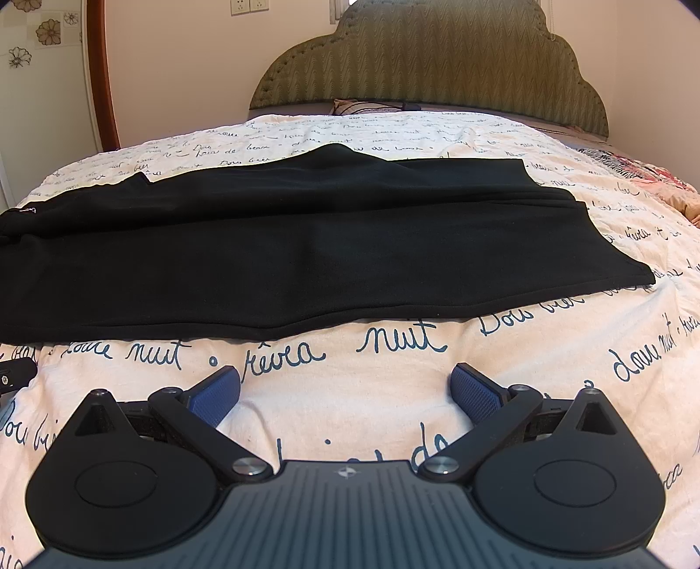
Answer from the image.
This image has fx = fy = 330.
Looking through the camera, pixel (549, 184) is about 12.9 inches away.
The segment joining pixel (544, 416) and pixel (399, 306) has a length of 3.7 inches.
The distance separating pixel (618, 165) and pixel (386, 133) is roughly 32.7 inches.
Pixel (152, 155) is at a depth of 19.2 inches.
